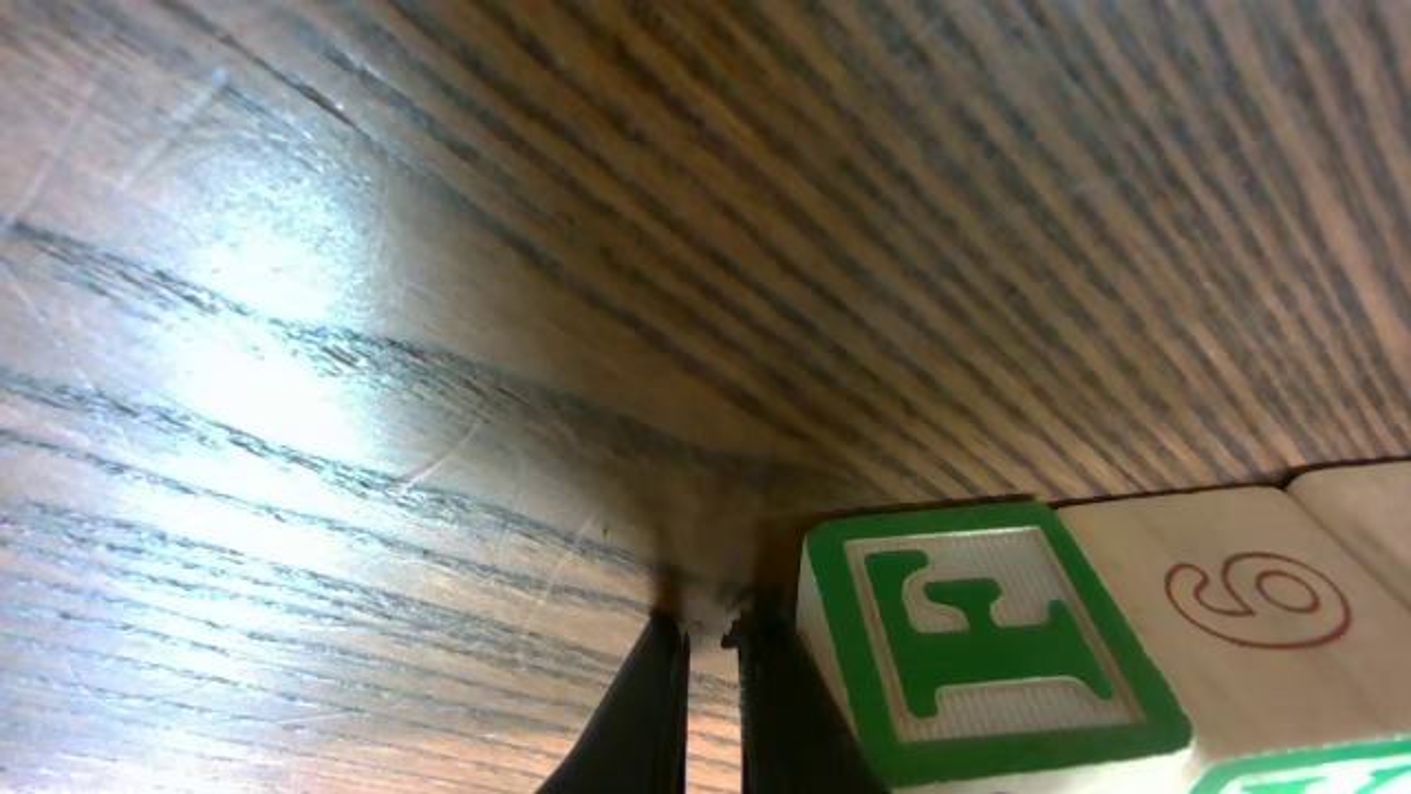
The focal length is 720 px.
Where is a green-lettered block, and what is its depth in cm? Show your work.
Pixel: (993, 676)
Opposite edges: (810, 647), (1140, 647)
Apparent size = 1140 - 810 = 330 px
True size ≈ 3.2 cm
Distance from the camera = focal length * true size / apparent size = 720 * 3.2 / 330 = 7.0 cm
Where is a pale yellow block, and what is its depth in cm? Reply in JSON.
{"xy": [1286, 673], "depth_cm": 6.8}
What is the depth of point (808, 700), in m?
0.069
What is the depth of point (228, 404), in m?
0.067
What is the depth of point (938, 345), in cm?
6.9
